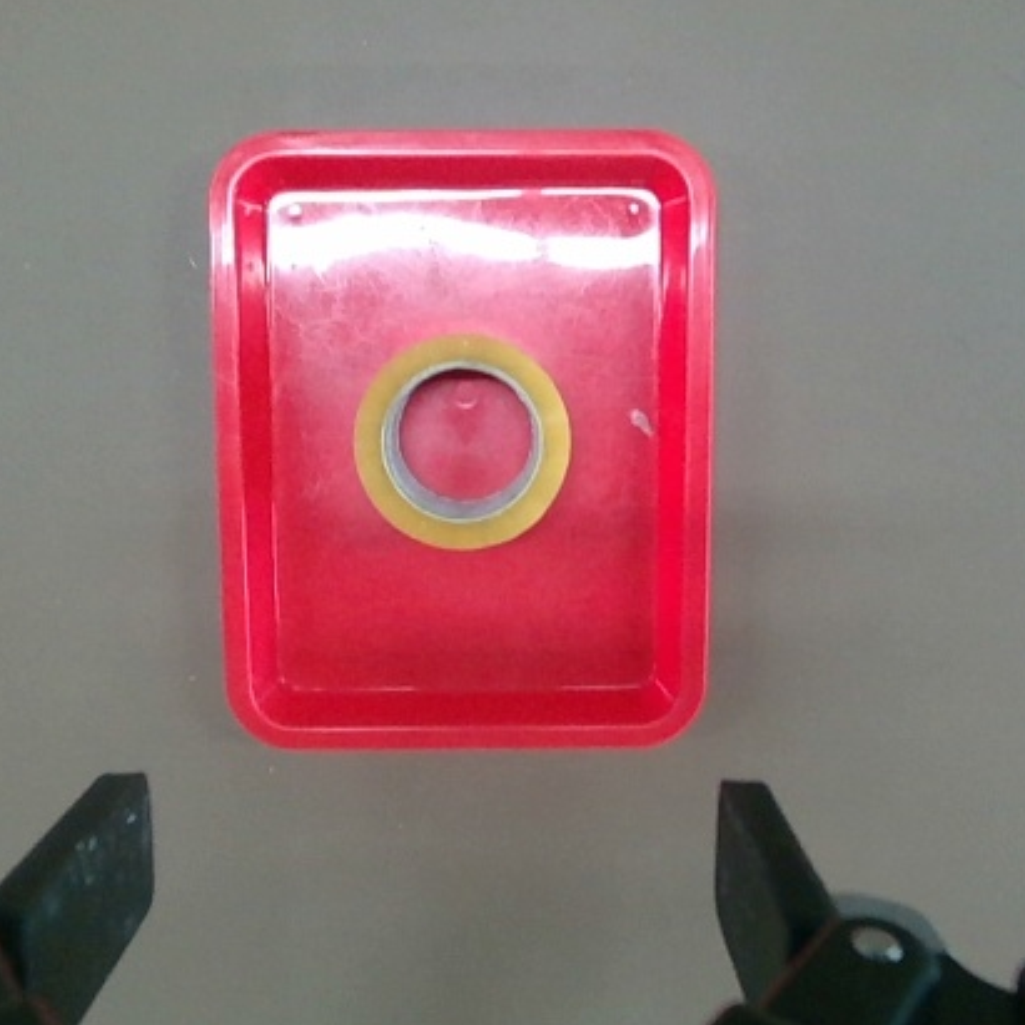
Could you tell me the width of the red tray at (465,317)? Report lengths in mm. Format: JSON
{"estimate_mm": 262}
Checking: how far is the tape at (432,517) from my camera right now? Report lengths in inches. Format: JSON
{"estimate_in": 19.6}
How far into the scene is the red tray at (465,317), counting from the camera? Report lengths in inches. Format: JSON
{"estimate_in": 21.1}
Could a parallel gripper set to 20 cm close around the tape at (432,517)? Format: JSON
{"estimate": true}
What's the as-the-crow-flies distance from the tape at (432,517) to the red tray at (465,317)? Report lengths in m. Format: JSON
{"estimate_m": 0.115}
